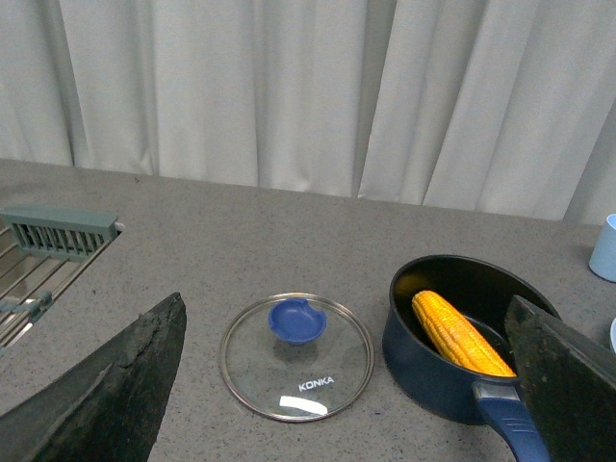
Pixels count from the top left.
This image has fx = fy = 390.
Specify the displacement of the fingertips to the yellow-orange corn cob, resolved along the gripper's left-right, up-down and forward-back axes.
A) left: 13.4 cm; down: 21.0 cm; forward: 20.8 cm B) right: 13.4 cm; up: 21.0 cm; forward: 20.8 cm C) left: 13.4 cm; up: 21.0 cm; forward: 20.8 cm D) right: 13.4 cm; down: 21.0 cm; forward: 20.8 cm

D)

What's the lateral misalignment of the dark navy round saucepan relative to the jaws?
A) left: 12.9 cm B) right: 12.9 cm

B)

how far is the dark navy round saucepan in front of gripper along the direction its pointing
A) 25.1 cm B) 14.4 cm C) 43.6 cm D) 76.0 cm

B)

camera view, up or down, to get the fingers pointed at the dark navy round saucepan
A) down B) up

A)

